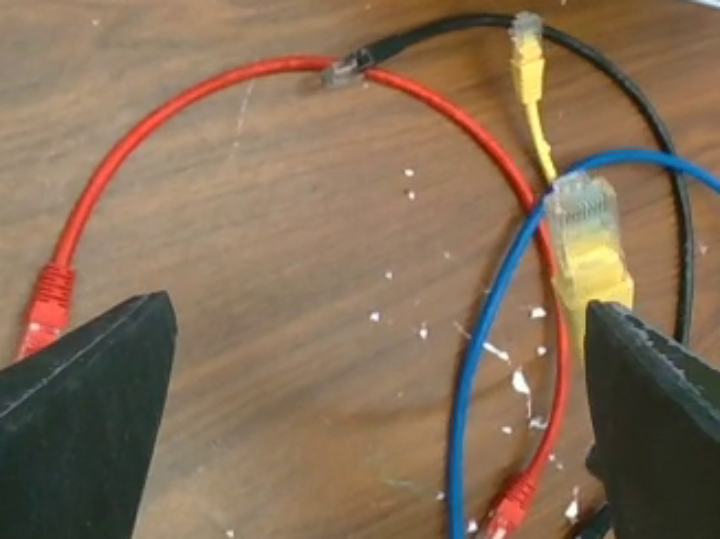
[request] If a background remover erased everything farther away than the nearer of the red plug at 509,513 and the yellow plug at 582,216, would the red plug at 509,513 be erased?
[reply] Yes
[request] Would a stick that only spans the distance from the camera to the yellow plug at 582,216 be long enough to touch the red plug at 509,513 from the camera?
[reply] No
